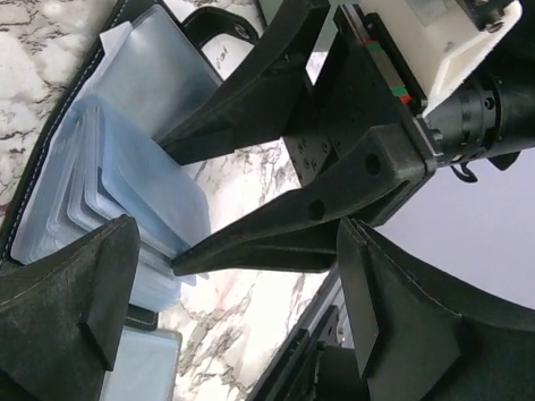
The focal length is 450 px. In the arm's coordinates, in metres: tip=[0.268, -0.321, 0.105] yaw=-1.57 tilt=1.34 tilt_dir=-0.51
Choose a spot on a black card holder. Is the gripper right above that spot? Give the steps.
Black card holder: at (209, 23)
Going straight down, the gripper lands at: (43, 230)
Gap right in the image ~ 0.104 m
Gap up in the image ~ 0.138 m
Image right, in the arm's axes = (cos(yaw), sin(yaw)) = (cos(-1.57), sin(-1.57)) = (0.001, -1.000)
Image up, in the arm's axes = (-sin(yaw), cos(yaw)) = (1.000, 0.001)
Move = gap right * image right + gap up * image up = 0.104 * (0.001, -1.000) + 0.138 * (1.000, 0.001) = (0.138, -0.104) m
Target = tip + move = (0.268, -0.321) + (0.138, -0.104) = (0.406, -0.425) m
Distance to move = sqrt(0.138**2 + (-0.104)**2) = 0.173 m
Lined up (within 0.02 m)? 0.173 >= 0.02, so no
